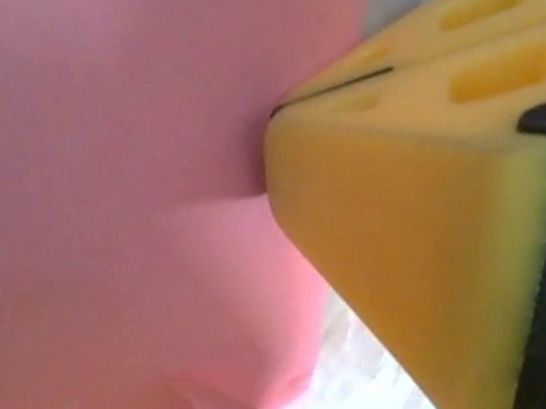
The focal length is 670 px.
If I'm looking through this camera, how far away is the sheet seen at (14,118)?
roughly 65 millimetres
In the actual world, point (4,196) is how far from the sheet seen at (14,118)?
roughly 8 millimetres
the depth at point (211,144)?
roughly 81 millimetres
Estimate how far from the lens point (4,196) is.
roughly 66 millimetres
